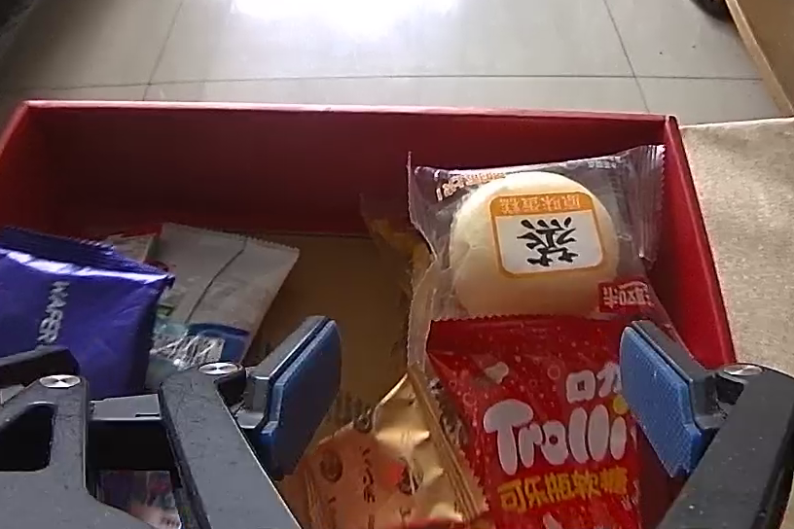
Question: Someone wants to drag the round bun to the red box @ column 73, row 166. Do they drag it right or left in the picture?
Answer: left

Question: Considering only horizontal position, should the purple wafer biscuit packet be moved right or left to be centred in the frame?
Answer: right

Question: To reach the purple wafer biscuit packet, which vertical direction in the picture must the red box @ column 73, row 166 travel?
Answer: down

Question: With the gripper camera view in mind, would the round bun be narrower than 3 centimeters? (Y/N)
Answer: N

